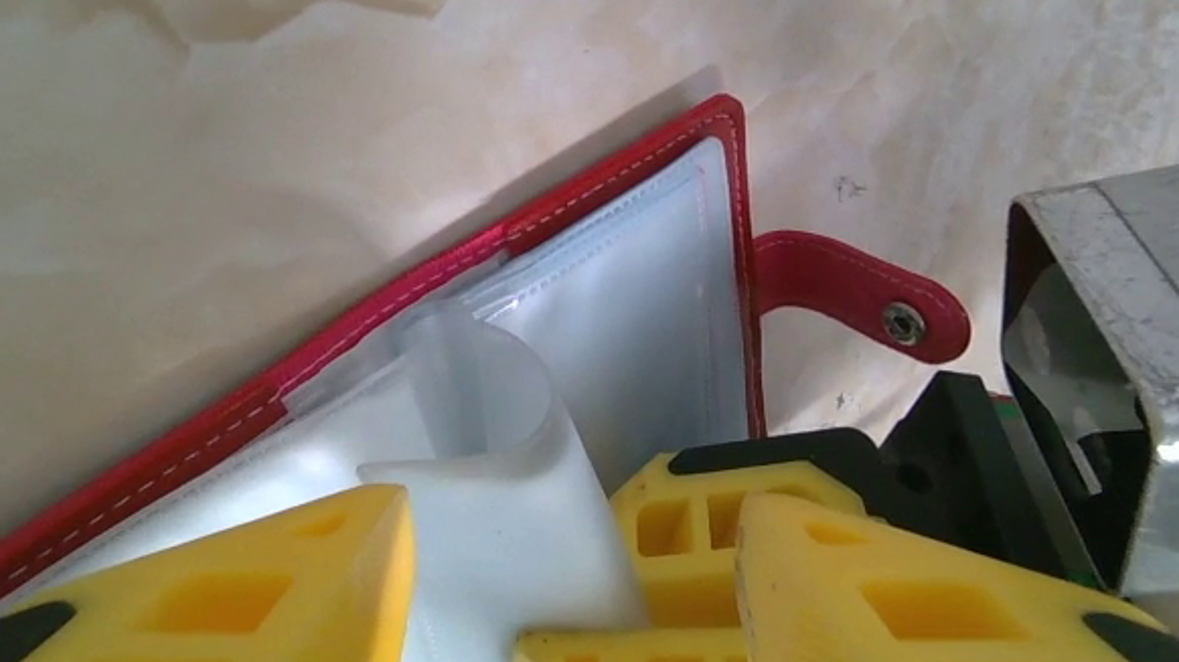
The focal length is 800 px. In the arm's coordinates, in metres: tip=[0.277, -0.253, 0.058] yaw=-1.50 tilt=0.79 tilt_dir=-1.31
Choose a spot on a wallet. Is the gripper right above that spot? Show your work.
Wallet: at (576, 343)
Going straight down, the gripper lands at: (381, 395)
Gap right in the picture ≈ 0.043 m
Gap up in the picture ≈ -0.005 m, ignoring height (the point only appears above the landing spot because of the viewpoint)
Picture right, in the arm's axes = (cos(yaw), sin(yaw)) = (cos(-1.50), sin(-1.50)) = (0.071, -0.997)
Picture up, in the arm's axes = (-sin(yaw), cos(yaw)) = (0.997, 0.071)
Move = gap right * picture right + gap up * picture up = 0.043 * (0.071, -0.997) + (-0.005) * (0.997, 0.071) = (-0.002, -0.043) m
Target = tip + move = (0.277, -0.253) + (-0.002, -0.043) = (0.275, -0.296) m
Distance to move = sqrt((-0.002)^2 + (-0.043)^2) = 0.043 m
Lined up (within 0.02 m)? 0.043 >= 0.02, so no
